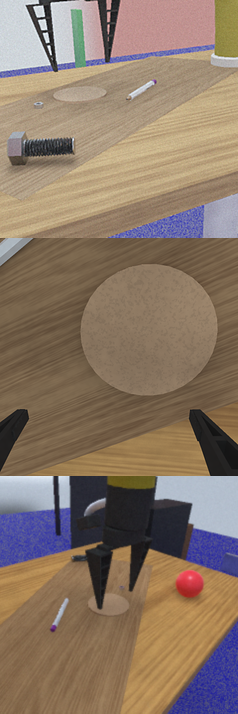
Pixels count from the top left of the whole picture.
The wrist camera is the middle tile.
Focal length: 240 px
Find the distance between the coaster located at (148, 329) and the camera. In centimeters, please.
15.9 cm
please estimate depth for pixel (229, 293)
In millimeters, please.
151 mm
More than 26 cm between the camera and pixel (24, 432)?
no
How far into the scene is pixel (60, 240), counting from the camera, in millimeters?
145 mm
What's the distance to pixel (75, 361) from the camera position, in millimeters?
175 mm
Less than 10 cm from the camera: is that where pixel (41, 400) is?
no
